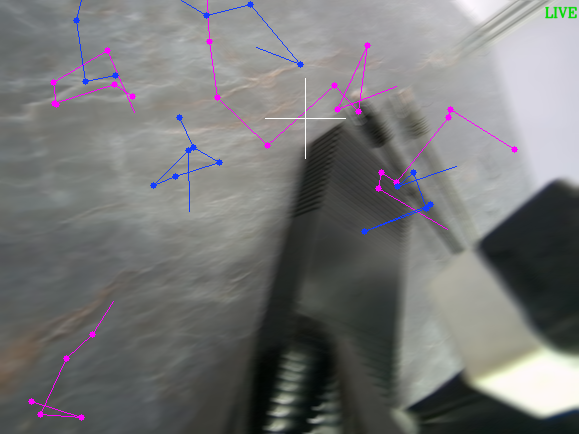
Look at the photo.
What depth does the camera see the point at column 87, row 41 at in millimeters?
96
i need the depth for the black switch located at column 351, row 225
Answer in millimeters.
116
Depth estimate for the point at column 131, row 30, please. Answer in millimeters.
106
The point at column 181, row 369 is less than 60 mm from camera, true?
no
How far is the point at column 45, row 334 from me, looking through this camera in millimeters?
74
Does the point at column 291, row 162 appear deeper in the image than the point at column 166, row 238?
yes
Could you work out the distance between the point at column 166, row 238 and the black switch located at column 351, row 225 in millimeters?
81
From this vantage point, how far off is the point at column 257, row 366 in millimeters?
93
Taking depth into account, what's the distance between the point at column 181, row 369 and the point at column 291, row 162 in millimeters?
105
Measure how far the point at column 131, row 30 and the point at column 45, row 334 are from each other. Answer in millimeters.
114
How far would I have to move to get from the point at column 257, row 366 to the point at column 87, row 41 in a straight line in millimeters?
136
